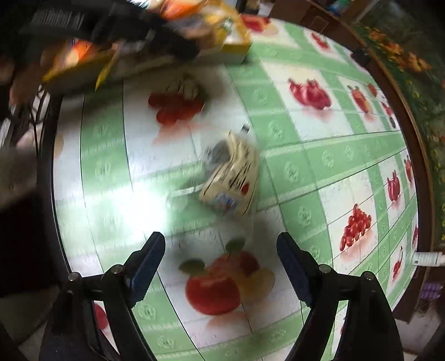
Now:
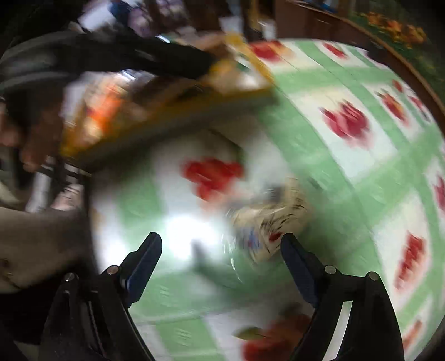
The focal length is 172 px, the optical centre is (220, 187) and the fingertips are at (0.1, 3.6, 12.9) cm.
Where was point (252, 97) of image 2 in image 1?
[228, 53]
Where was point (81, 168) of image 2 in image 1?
[52, 96]
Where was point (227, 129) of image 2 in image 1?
[198, 73]
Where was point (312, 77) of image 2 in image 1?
[288, 54]
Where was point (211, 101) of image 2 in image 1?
[191, 47]
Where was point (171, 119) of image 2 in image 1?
[149, 57]
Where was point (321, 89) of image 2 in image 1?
[294, 65]
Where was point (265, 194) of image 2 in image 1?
[221, 132]
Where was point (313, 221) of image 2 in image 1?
[262, 162]
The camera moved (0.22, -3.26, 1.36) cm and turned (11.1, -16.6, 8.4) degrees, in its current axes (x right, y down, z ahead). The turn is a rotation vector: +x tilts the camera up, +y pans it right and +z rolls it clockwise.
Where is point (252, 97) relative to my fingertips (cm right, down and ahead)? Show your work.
Same point in image 1: (228, 53)
Lens distortion: too large to triangulate
Estimated depth ≈ 16.7 cm
Right of the camera ≈ 3.5 cm
Down from the camera ≈ -9.9 cm
Offset = (right, down, depth) − fingertips = (3.5, -9.9, 16.7) − (0.1, 3.6, 12.9) = (3.4, -13.5, 3.8) cm
Would the fingertips close on that exact spot? no
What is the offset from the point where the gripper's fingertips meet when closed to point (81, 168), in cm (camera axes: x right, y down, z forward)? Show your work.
Same point in image 1: (52, 96)
Lens distortion: too large to triangulate
Estimated depth ≈ 18.1 cm
Right of the camera ≈ -19.6 cm
Down from the camera ≈ -2.7 cm
Offset = (right, down, depth) − fingertips = (-19.6, -2.7, 18.1) − (0.1, 3.6, 12.9) = (-19.7, -6.3, 5.2) cm
Would the fingertips close on that exact spot? no
